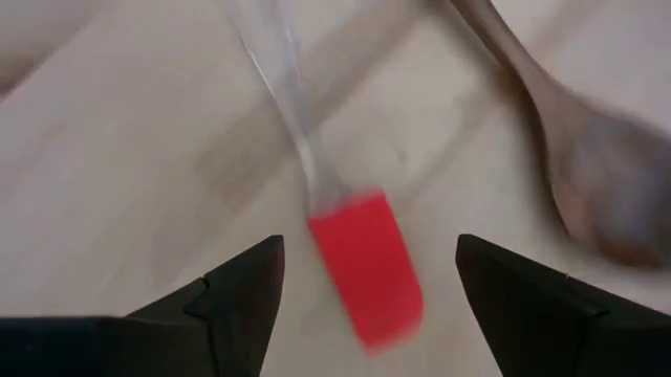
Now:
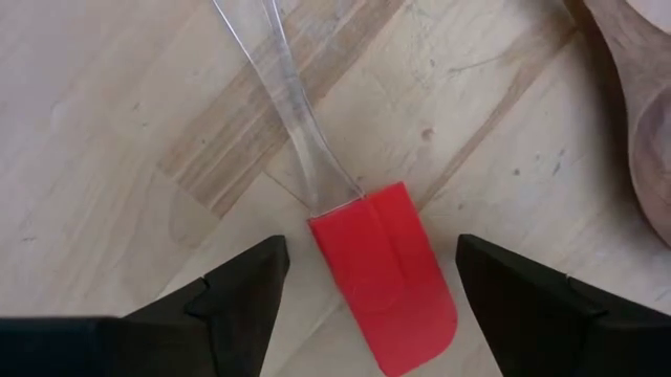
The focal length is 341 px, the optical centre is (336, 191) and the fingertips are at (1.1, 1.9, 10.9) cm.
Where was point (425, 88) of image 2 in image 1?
[400, 123]
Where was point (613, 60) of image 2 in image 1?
[539, 110]
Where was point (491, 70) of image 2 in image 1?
[448, 112]
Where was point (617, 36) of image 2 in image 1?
[539, 93]
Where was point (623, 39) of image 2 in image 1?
[544, 96]
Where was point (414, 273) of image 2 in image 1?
[391, 261]
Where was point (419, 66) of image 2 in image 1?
[397, 107]
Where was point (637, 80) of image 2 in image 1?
[553, 124]
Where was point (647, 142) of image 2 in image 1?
[562, 167]
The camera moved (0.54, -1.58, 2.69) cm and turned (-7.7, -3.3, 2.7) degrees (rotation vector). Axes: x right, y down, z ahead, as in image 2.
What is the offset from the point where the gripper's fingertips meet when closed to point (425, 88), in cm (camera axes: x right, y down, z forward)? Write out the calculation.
Same point in image 1: (400, 123)
Lens distortion: small
Without the rotation = (400, 123) rotated by (7.7, 3.3, -2.7) degrees = (419, 69)
Disparity in y = 69 − 88 = -19 px
Pixels from centre = 69 − 191 = -122 px
Depth = (focal length × move down − pixels from centre × move ahead) ÷ disparity = (341 × (-1.58) − (-122) × 2.69) ÷ (-19) = (-538.78 − (-328.18)) ÷ (-19) = -210.6 ÷ (-19) = 11.1 cm
Right of the camera = (x − centre x) × depth ÷ focal length = (425 − 336) × 11.1 ÷ 341 = 2.9 cm
Down from the camera = (y − centre y) × depth ÷ focal length = (88 − 191) × 11.1 ÷ 341 = -3.4 cm
Offset = (right, down, depth) − fingertips = (2.9, -3.4, 11.1) − (1.1, 1.9, 10.9) = (1.8, -5.3, 0.2) cm
Between the fingers? no
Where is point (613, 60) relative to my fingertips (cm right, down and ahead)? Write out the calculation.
Same point in image 1: (539, 110)
Lens distortion: small
Without the rotation = (539, 110) rotated by (7.7, 3.3, -2.7) degrees = (571, 45)
Disparity in x = 571 − 613 = -42 px
Pixels from centre = 571 − 336 = 235 px
Depth = (focal length × move right − pixels from centre × move ahead) ÷ disparity = (341 × 0.54 − 235 × 2.69) ÷ (-42) = (184.14 − 632.15) ÷ (-42) = -448.01 ÷ (-42) = 10.7 cm
Right of the camera = (x − centre x) × depth ÷ focal length = (613 − 336) × 10.7 ÷ 341 = 8.7 cm
Down from the camera = (y − centre y) × depth ÷ focal length = (60 − 191) × 10.7 ÷ 341 = -4.1 cm
Offset = (right, down, depth) − fingertips = (8.7, -4.1, 10.7) − (1.1, 1.9, 10.9) = (7.6, -6.0, -0.2) cm
Between the fingers? no
